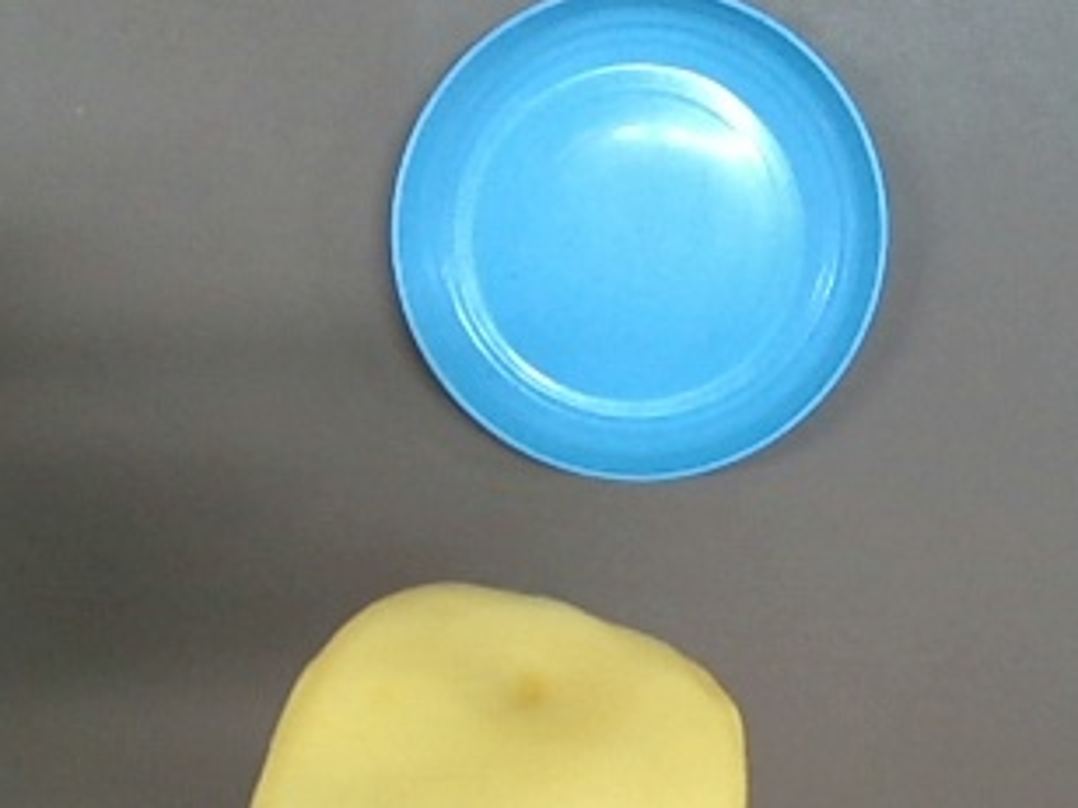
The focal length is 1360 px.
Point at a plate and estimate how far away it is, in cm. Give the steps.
Pixel: (642, 201)
Edge pixels: (393, 230), (887, 230)
Apparent size = 887 - 393 = 494 px
Physical size ~ 19.8 cm
Distance = focal length * physical size / apparent size = 1360 * 19.8 / 494 = 54.5 cm
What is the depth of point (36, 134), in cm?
56.1
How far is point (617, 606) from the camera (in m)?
0.595
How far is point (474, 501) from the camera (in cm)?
58.7
